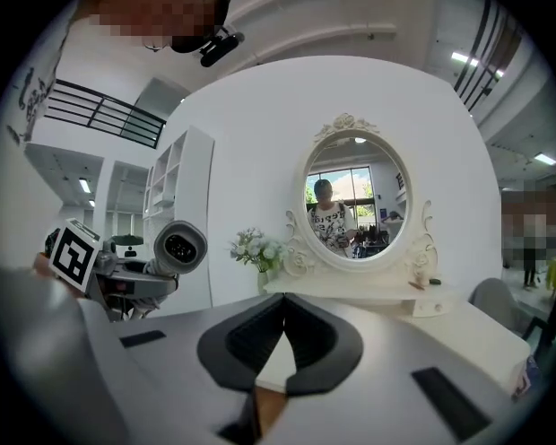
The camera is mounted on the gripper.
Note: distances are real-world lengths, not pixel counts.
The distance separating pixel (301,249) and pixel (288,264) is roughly 0.09 meters.
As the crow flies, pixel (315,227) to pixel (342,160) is 0.34 meters.
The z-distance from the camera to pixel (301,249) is 0.57 meters.
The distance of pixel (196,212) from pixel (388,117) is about 1.25 meters.
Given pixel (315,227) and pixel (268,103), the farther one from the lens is pixel (268,103).
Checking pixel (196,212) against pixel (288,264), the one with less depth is pixel (288,264).
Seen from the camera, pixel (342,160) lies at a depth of 0.56 meters.
